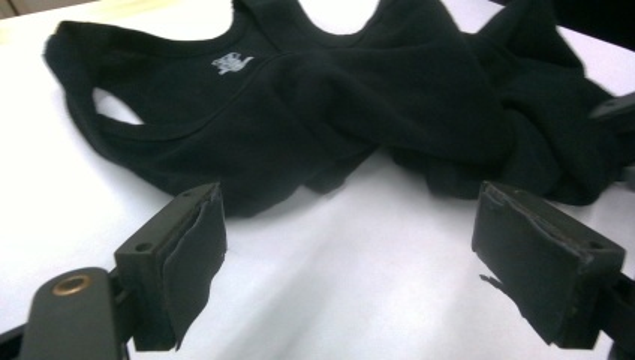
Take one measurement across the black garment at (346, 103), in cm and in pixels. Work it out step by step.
Actual size: about 33.3 cm
Endpoints: (71, 112), (607, 95)
Apparent size = sqrt((607 - 71)^2 + (112 - 95)^2) = 536 px
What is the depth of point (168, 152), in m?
0.185
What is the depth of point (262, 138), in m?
0.173
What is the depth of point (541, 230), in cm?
7.4
